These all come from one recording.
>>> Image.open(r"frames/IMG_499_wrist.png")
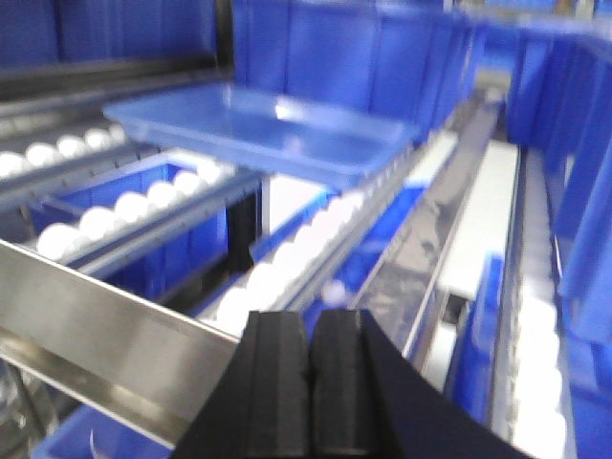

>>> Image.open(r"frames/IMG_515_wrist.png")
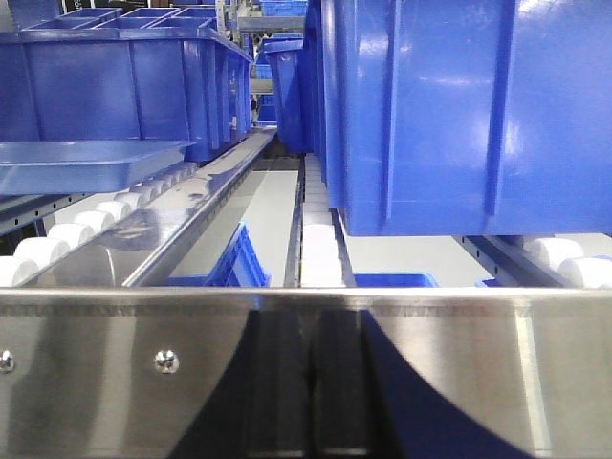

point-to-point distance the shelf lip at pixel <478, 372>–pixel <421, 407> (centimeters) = 12.1
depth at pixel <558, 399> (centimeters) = 18.1
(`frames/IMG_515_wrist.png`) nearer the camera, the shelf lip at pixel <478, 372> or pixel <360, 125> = shelf lip at pixel <478, 372>
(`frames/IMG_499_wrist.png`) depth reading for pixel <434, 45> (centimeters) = 59.8
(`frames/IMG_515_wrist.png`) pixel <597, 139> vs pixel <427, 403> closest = pixel <427, 403>
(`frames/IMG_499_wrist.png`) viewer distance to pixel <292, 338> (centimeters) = 10.0
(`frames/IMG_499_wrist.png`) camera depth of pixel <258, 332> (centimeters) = 10.2
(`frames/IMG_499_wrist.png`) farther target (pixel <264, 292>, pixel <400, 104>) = pixel <400, 104>
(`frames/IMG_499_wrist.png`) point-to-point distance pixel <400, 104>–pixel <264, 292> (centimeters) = 41.5
